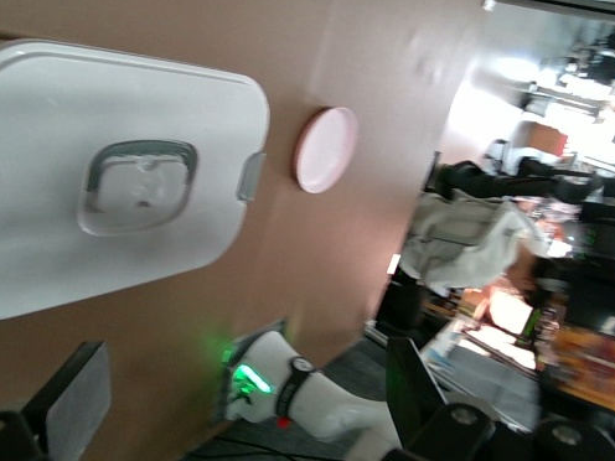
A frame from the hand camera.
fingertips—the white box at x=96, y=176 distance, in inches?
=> 11.8
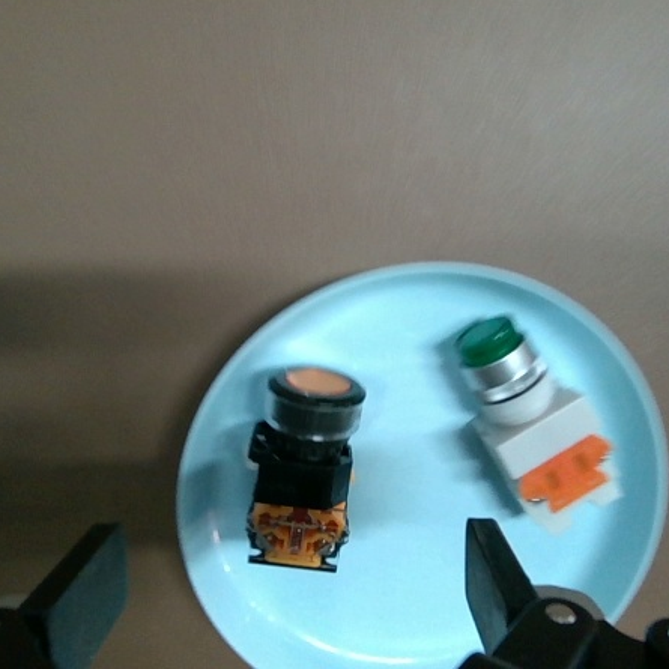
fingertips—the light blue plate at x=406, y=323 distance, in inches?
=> 3.4
